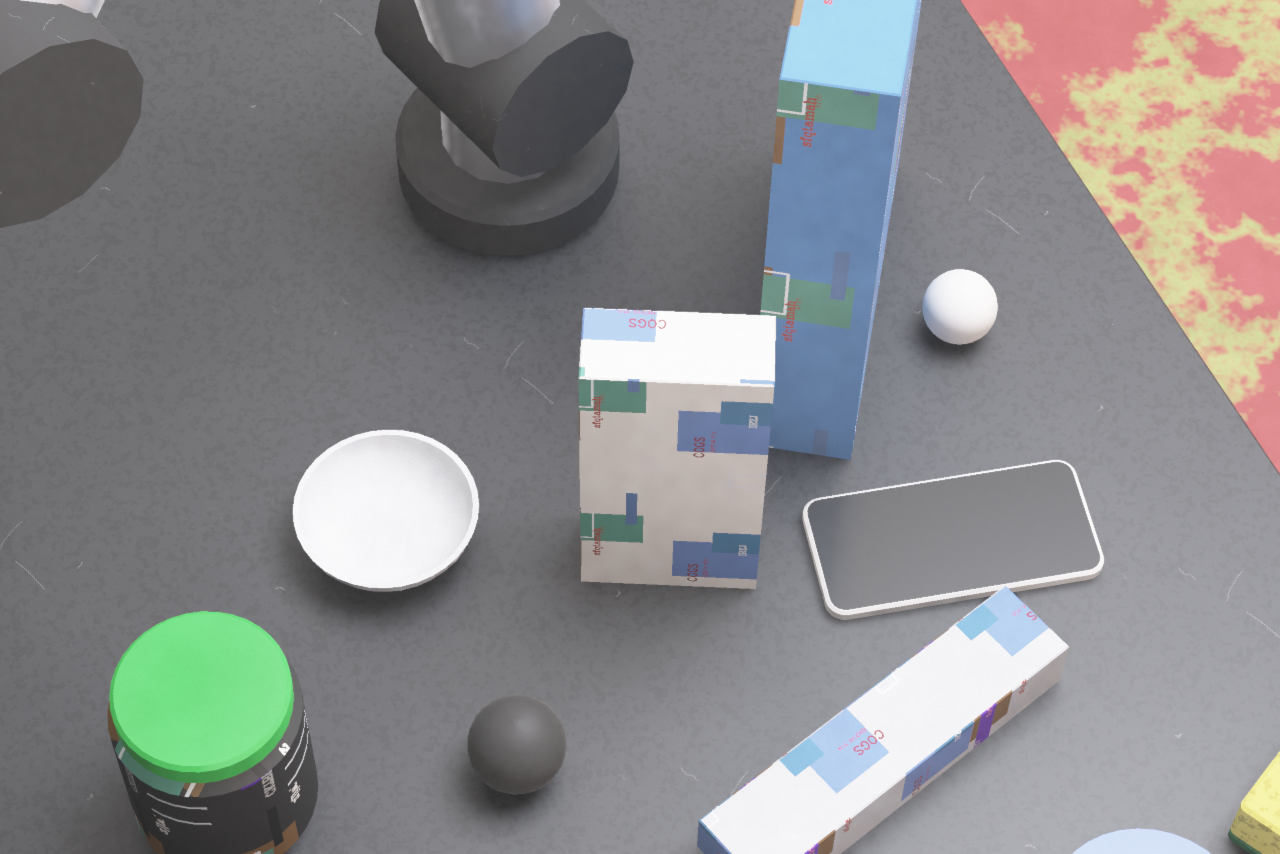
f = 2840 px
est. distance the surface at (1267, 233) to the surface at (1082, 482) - 4 feet
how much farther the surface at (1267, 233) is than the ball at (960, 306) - 4 feet
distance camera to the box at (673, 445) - 4 feet
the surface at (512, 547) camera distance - 5 feet
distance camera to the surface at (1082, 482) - 5 feet
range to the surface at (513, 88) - 5 feet
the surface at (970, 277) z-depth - 5 feet
